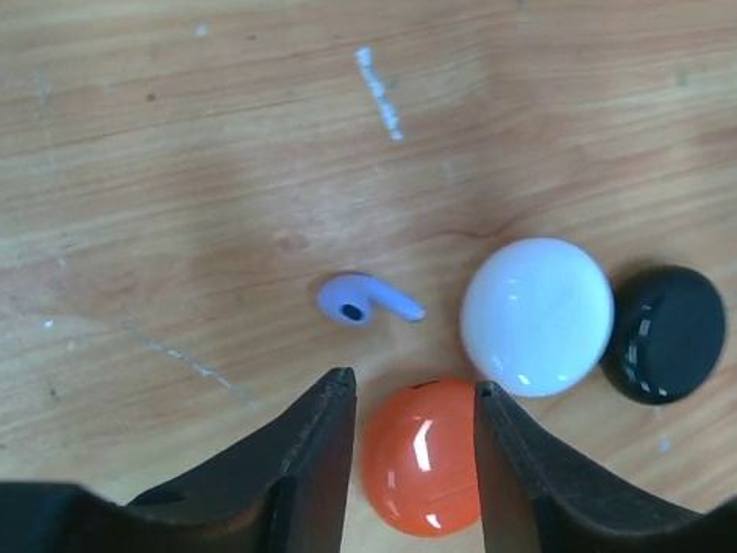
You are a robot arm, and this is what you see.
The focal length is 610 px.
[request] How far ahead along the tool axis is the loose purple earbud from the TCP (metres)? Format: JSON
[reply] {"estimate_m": 0.031}
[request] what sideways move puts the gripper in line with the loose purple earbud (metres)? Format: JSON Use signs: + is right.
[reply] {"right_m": -0.013}
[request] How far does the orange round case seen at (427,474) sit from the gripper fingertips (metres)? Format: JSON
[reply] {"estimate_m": 0.039}
